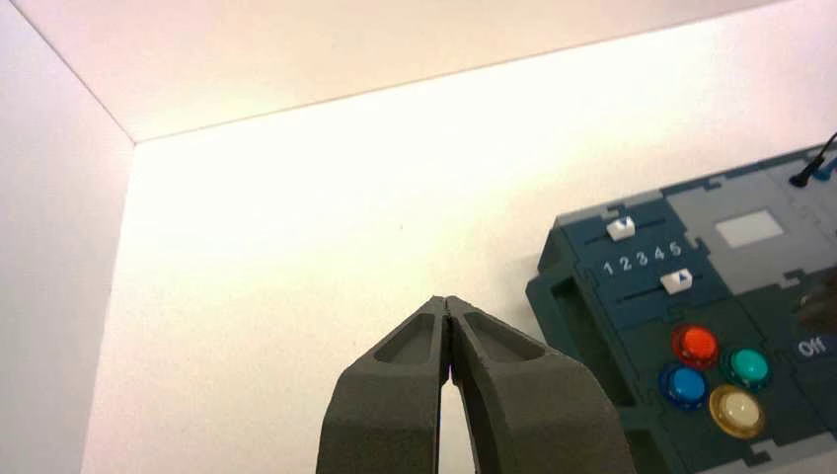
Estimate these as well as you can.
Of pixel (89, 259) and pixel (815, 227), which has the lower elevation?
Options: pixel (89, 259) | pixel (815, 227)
pixel (89, 259)
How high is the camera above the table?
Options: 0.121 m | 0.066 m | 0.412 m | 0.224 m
0.412 m
